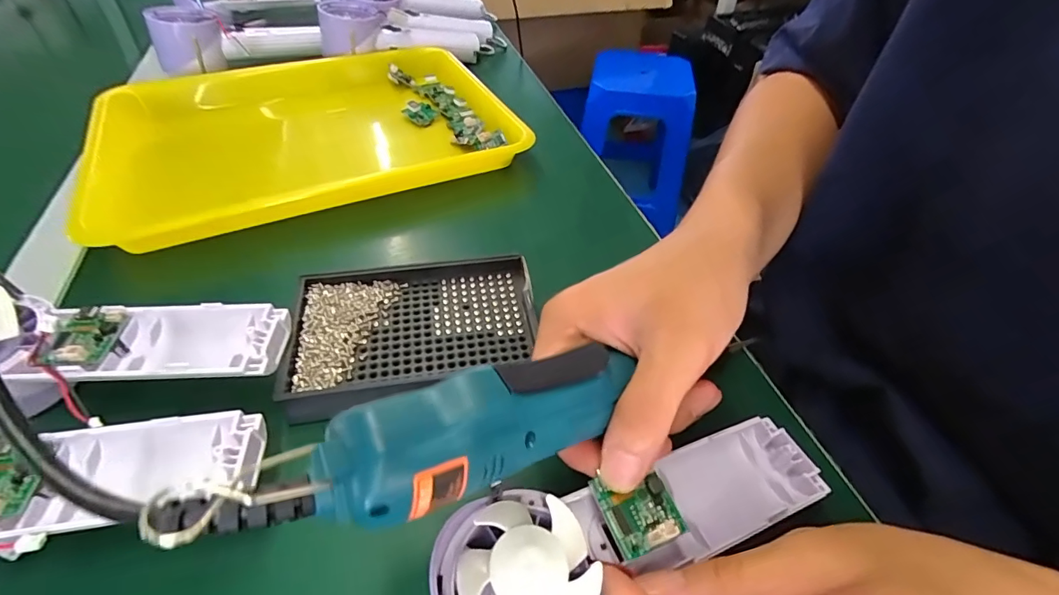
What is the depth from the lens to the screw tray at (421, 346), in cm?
27.1
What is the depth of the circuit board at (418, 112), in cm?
47.2
